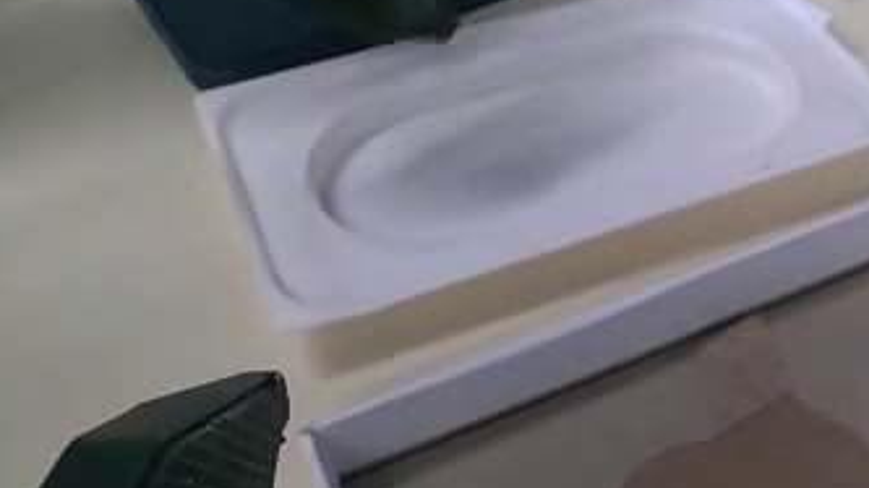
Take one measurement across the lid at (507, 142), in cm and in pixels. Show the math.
Real span ≈ 17.7 cm
Edge pixels: (243, 214), (847, 50)
Span in pixels = sqrt((847 - 243)^2 + (214 - 50)^2) = 626 px
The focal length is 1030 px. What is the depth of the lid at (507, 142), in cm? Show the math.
Distance = focal length * real span / span in pixels = 1030 * 17.7 / 626 = 29.1 cm
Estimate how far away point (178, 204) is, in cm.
26.2
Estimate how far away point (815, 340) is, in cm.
23.3
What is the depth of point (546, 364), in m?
0.219
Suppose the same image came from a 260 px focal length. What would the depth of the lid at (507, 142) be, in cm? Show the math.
Distance = focal length * real span / span in pixels = 260 * 17.7 / 626 = 7.4 cm
